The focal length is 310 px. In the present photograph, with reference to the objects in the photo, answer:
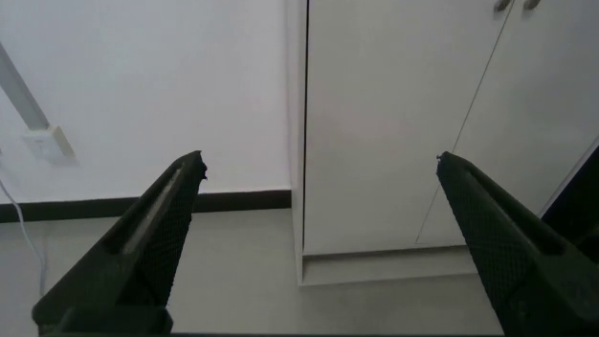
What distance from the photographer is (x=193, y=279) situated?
62.9 cm

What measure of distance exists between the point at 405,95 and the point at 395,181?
13.5 cm

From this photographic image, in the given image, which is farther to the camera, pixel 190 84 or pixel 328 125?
pixel 190 84

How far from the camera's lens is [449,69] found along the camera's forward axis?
0.348 metres

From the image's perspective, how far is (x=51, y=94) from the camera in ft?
1.797

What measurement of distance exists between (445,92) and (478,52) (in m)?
0.052

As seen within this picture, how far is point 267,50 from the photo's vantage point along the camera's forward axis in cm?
53.7

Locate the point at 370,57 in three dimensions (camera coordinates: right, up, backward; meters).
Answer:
(0.074, 0.116, -0.329)

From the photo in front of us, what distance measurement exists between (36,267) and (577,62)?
96.9 cm

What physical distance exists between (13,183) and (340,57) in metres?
0.738

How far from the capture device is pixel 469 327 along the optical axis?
580 mm

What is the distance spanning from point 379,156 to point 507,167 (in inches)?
7.88

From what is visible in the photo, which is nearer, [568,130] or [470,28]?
[470,28]

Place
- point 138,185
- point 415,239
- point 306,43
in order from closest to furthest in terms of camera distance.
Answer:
point 306,43, point 415,239, point 138,185

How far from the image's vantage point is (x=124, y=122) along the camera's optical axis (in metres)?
0.592

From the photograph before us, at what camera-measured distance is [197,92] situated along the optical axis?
0.571 m

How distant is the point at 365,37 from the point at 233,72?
0.999 feet

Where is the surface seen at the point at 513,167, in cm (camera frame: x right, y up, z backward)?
(31.0, 0.2, -45.3)

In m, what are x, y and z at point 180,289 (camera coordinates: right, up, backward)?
(-0.237, -0.240, -0.614)

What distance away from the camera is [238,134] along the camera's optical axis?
0.633m

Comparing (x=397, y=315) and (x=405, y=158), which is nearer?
(x=405, y=158)

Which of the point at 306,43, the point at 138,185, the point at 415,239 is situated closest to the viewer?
the point at 306,43

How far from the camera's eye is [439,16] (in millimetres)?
311
